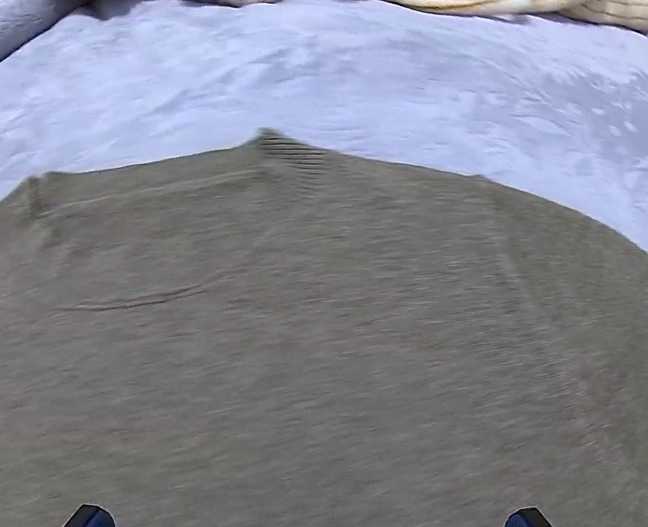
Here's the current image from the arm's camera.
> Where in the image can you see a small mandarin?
I don't see any small mandarin in this image.
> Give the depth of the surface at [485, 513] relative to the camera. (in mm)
I'd estimate 127mm.
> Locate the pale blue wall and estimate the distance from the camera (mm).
The camera can't see the pale blue wall from here.
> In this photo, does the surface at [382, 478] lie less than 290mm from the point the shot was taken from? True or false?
true
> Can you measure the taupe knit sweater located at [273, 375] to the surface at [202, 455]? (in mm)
Roughly 37mm in a straight line.
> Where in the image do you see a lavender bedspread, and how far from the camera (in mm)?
[378, 81], 266mm
